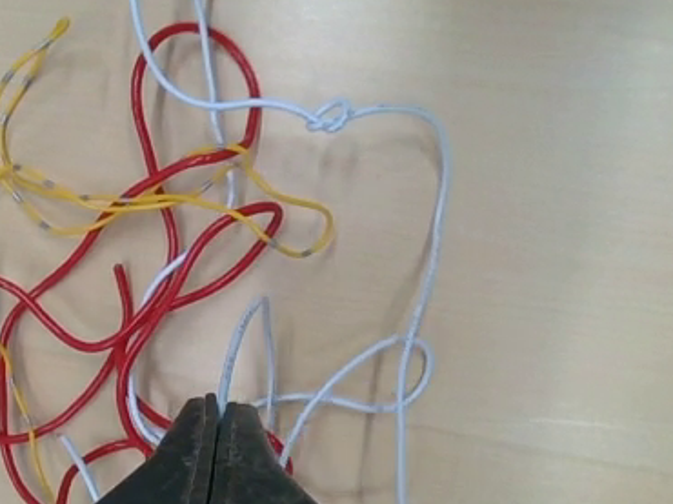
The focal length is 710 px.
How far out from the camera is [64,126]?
0.677ft

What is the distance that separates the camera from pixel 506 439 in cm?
20.1

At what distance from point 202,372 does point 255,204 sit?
0.167 feet

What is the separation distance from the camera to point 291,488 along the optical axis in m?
0.093

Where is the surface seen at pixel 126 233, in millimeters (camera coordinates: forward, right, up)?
(205, -62, 5)

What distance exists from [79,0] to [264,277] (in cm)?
9.6

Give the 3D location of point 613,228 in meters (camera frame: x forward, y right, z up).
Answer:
(0.201, 0.073, 0.006)

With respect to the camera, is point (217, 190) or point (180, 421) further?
point (217, 190)

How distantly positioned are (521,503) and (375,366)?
56 millimetres

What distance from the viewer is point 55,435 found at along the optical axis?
206mm

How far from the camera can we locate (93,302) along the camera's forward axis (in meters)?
0.205

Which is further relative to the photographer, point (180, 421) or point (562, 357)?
point (562, 357)

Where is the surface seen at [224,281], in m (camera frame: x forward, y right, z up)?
(0.200, -0.032, -0.008)

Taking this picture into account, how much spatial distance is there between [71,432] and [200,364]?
46 millimetres

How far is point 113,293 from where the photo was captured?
0.673 feet

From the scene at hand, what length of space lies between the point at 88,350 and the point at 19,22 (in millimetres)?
98

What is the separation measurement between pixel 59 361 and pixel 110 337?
1.8 centimetres

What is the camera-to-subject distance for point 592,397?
0.200 meters

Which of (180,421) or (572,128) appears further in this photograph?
(572,128)

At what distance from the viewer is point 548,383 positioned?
20.1 cm

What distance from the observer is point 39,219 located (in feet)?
0.676
